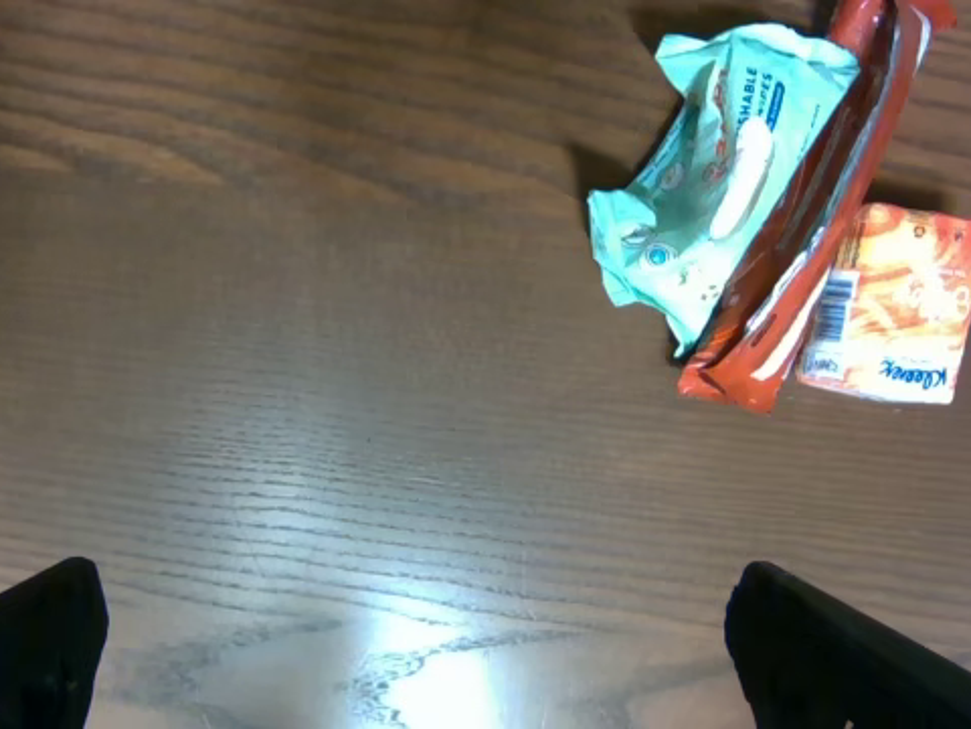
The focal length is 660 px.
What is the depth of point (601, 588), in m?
0.294
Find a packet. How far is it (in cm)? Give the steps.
Position in the image: (899, 296)
Edges: (871, 398), (917, 213)
Size in pixels = sqrt((917 - 871)^2 + (398 - 213)^2) = 191 px
Real size: about 7.2 cm
Depth = focal length * real size / size in pixels = 660 * 7.2 / 191 = 24.9 cm
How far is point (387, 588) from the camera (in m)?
0.289
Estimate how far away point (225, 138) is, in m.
0.263
